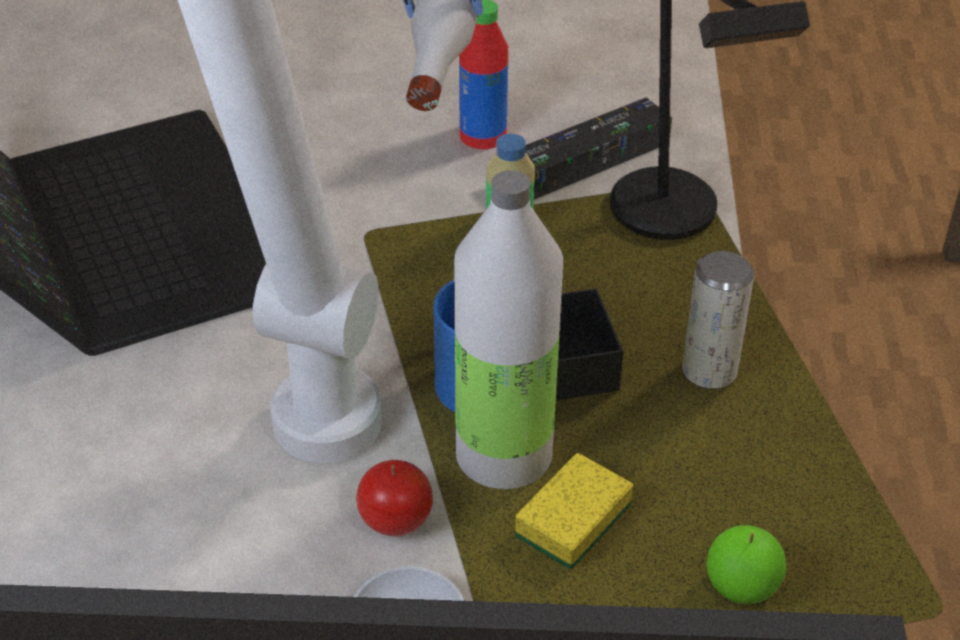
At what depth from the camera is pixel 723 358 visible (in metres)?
1.413

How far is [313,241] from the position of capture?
3.912 ft

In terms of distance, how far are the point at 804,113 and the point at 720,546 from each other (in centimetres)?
204.6

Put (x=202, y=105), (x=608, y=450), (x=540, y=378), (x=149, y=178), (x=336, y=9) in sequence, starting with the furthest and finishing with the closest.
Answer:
(x=336, y=9)
(x=202, y=105)
(x=149, y=178)
(x=608, y=450)
(x=540, y=378)

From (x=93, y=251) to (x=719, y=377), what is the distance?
654mm

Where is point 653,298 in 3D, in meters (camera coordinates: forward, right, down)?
(1.539, 0.176, -0.022)

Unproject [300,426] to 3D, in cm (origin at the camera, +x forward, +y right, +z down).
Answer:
(136.0, -16.1, 9.6)

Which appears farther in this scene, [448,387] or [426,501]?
[448,387]

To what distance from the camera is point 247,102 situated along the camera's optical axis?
1.046 m

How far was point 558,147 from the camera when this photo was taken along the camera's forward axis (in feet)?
5.460

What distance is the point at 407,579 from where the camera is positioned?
1.264m

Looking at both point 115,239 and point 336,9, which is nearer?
point 115,239

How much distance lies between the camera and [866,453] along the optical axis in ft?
8.017

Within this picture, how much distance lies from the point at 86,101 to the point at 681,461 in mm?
860

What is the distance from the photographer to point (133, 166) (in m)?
1.676

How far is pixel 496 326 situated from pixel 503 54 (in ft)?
1.718

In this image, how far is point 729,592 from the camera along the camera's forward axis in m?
1.236
